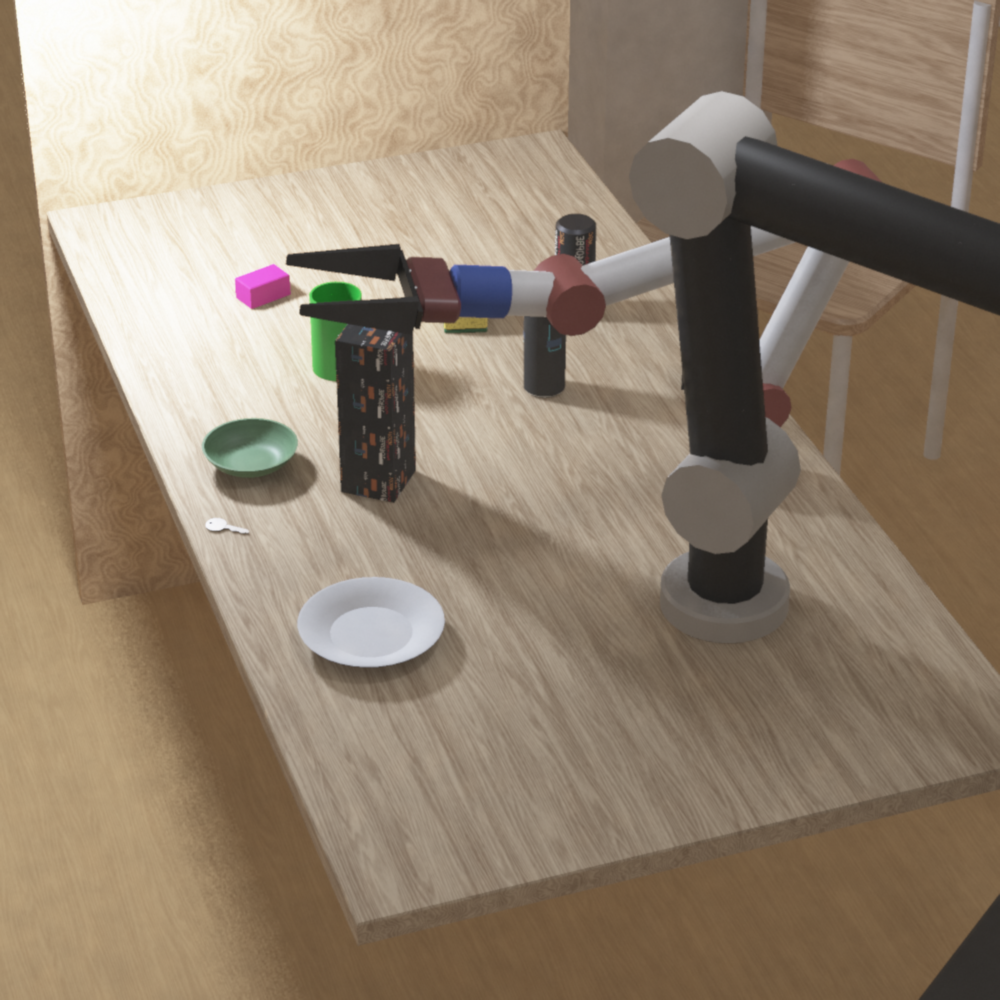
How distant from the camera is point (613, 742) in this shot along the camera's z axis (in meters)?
2.798

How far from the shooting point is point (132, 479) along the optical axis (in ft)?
13.238

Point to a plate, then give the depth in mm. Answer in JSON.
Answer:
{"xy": [371, 621], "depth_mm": 2961}

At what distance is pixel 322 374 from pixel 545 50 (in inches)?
29.66

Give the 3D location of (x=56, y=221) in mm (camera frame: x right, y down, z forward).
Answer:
(-619, -388, 3717)

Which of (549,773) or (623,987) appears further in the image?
(623,987)

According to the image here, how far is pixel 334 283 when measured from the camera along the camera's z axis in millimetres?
3367

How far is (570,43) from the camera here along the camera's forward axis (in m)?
4.408

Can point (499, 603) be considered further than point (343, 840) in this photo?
Yes

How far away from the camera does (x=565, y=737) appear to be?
280.4 cm

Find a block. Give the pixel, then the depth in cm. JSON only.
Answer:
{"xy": [262, 286], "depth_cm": 351.3}

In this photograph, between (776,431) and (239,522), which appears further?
(239,522)

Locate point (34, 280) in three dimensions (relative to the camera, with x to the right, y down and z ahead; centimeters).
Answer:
(-86.4, -40.8, 494.9)

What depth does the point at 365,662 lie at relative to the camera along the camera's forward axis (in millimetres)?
2884

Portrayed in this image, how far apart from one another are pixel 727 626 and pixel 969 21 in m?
1.487

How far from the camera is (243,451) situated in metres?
3.239

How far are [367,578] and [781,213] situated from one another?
675mm

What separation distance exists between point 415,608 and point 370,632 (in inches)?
2.39

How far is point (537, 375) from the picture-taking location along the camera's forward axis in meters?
3.323
